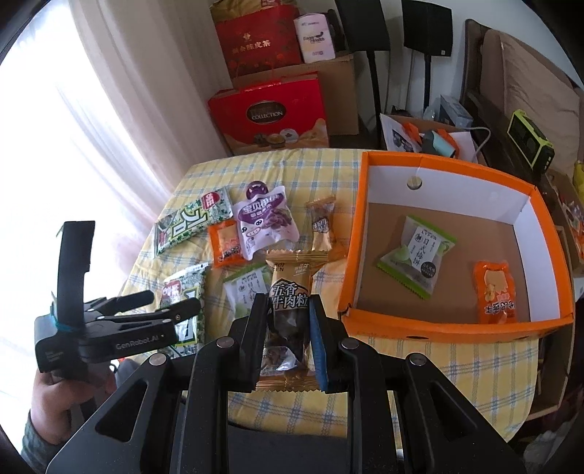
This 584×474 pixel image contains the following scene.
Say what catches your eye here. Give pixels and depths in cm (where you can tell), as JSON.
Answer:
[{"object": "gold-brown beef snack pack", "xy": [290, 314], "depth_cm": 11.2}, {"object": "pale curtain", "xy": [109, 128], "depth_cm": 27.9}, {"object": "small brown candy", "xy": [321, 226], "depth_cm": 24.6}, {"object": "orange box", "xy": [456, 321]}, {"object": "red gift box", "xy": [270, 113], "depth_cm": 55.7}]

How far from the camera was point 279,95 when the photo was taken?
1.656 ft

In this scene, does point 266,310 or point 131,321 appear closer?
point 266,310

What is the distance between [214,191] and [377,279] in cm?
27.4

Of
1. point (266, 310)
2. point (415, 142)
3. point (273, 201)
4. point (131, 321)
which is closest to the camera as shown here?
point (266, 310)

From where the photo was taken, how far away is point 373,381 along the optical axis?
0.185 ft

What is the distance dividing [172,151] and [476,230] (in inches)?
21.82

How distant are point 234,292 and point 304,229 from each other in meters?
0.11

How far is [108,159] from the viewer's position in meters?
0.32

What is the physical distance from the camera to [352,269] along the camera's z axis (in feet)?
0.49

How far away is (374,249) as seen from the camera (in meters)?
0.23

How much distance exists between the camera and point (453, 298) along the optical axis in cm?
18.0

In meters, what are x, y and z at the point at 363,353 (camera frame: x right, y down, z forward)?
(0.028, 0.040, 0.070)

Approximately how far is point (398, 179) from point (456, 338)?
18.1 cm

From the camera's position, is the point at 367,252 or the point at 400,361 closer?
the point at 400,361

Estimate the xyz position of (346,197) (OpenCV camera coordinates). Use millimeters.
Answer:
(81, -60, 288)

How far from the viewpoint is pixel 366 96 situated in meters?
0.75

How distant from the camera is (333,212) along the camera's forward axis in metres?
0.28
